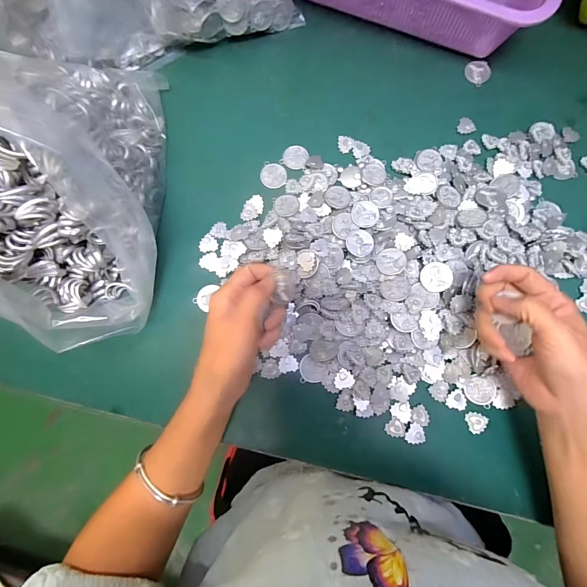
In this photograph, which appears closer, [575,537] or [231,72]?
[575,537]

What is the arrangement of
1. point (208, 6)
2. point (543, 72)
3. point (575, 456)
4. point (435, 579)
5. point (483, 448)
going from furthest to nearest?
point (543, 72), point (208, 6), point (483, 448), point (575, 456), point (435, 579)

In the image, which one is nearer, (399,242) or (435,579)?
(435,579)

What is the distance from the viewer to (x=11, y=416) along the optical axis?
3.361 feet

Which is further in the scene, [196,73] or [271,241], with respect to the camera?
[196,73]

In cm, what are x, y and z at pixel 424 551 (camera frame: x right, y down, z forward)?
(7.6, 15.0, 20.0)

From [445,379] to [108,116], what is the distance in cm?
45.0

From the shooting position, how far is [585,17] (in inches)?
15.89

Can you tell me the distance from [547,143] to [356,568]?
17.84 inches

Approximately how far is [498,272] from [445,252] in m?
0.07

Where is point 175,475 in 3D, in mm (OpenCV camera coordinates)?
(-92, 141, 267)

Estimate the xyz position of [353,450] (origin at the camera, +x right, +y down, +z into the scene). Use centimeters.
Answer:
(5.9, 15.3, 33.6)

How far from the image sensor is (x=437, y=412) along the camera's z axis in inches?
13.31

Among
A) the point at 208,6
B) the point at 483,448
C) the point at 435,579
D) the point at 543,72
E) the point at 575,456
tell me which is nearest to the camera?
the point at 435,579

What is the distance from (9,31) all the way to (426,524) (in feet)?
2.08

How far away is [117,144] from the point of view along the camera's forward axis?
1.090ft

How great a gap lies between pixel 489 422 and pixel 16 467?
1.33 metres

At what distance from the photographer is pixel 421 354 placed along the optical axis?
0.34 metres

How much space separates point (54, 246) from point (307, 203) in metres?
0.25

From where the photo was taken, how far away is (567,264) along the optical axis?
35.9cm

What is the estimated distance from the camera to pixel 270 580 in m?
0.19

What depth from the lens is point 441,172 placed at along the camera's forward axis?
1.239 feet

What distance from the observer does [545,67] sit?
16.49 inches
